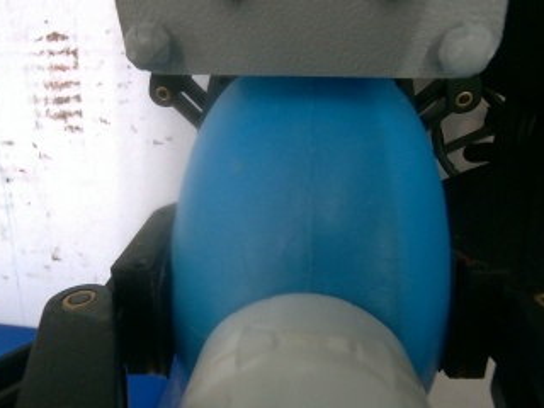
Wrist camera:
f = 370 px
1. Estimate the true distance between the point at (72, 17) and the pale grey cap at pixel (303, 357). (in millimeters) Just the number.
297
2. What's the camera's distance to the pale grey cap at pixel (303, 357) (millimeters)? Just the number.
53
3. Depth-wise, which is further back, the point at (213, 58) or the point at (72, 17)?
point at (72, 17)
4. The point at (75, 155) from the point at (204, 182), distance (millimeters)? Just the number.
251
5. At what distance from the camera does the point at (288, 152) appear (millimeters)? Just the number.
72
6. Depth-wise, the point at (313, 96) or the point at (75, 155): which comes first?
point at (313, 96)
